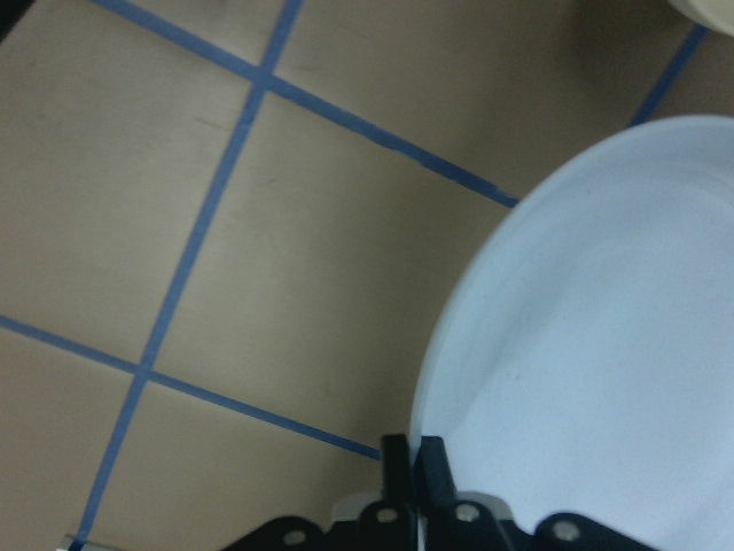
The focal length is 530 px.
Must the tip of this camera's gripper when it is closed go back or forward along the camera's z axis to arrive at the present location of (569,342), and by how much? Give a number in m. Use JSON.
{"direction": "forward", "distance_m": 0.040}

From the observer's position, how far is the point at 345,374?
427 mm

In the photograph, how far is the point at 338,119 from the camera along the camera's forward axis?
13.85 inches

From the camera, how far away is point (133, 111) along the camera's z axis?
1.129ft

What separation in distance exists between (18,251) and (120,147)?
0.111 metres

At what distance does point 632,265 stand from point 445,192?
0.189 meters

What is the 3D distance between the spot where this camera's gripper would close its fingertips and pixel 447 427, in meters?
0.031

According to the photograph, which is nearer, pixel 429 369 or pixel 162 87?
pixel 429 369

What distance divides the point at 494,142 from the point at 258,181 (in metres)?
0.164

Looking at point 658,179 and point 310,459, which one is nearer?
point 658,179

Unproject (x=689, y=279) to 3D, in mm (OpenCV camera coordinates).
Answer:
(125, 1, 207)

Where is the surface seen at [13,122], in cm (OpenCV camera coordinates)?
(-23.1, -10.1, 34.3)

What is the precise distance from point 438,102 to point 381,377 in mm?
214

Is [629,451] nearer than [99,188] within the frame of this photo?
Yes

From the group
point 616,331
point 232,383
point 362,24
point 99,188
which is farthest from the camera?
point 232,383

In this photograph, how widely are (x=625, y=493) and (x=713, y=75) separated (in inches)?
11.30

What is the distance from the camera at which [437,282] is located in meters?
0.400

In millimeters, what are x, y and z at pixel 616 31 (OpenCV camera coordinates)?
(157, -157, 339)

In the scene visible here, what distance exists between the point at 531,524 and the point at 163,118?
0.313m

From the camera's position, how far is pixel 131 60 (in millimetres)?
332

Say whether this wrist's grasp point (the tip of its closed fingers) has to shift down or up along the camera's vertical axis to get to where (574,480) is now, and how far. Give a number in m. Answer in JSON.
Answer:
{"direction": "down", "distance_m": 0.023}

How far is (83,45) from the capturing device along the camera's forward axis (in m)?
0.328

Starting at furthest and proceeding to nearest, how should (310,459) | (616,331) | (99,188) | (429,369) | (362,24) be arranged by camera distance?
(310,459), (99,188), (362,24), (616,331), (429,369)

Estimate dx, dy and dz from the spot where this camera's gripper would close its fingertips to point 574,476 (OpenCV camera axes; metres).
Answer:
(0.069, 0.022, 0.052)

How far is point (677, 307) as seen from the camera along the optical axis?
0.208m

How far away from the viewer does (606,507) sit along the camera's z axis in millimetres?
219

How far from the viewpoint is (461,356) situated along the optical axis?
0.185 metres
